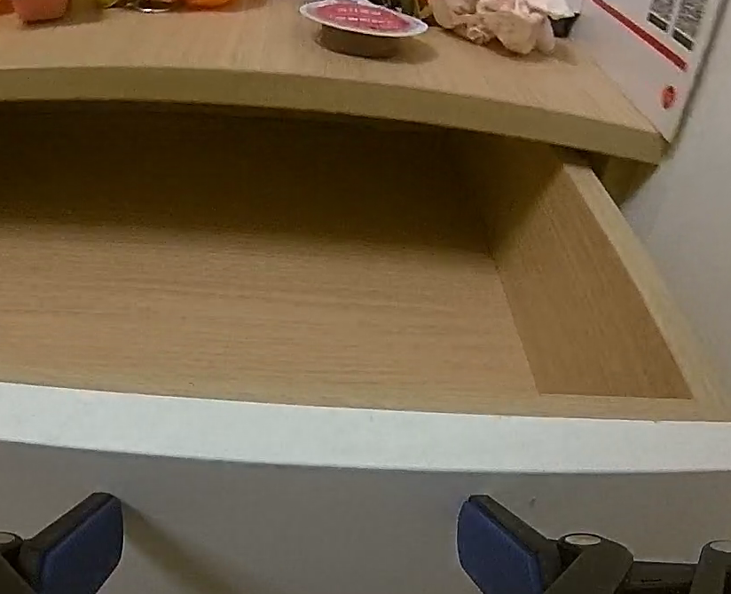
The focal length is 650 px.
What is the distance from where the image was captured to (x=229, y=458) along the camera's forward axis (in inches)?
4.53

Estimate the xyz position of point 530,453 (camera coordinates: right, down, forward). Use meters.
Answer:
(0.034, 0.031, 0.129)

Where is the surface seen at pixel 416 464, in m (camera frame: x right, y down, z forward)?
(0.010, 0.031, 0.122)

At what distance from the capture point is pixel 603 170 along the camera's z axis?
32.6 centimetres

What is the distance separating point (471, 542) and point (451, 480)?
13 millimetres

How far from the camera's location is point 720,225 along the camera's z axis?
0.263 metres

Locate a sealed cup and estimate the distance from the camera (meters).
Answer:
[362, 27], 0.283 meters

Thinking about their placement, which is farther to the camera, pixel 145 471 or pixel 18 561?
pixel 145 471

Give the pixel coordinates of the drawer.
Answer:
[192, 415]

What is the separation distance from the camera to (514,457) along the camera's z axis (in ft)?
0.416

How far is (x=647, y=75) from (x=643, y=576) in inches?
11.69

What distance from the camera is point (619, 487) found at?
133 millimetres

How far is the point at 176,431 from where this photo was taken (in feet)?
0.384

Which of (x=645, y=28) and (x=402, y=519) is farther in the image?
(x=645, y=28)

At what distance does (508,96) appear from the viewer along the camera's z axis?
288 millimetres

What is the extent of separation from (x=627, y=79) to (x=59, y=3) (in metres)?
0.297

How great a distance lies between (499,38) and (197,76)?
0.164 m

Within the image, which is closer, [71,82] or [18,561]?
[18,561]

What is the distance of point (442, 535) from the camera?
0.446ft
